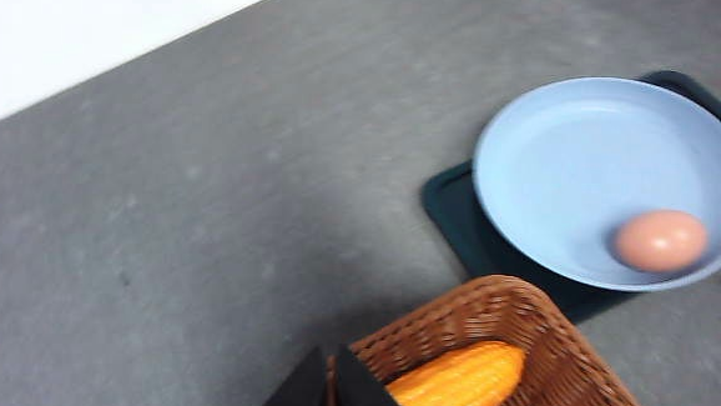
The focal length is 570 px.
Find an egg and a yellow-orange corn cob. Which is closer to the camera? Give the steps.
Egg: at (659, 241), depth: about 40.6 cm
Yellow-orange corn cob: at (455, 389), depth: about 36.0 cm
Depths: 36.0 < 40.6
Closer to the camera: yellow-orange corn cob
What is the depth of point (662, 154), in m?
0.484
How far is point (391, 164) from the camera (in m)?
0.536
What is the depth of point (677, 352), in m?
0.407
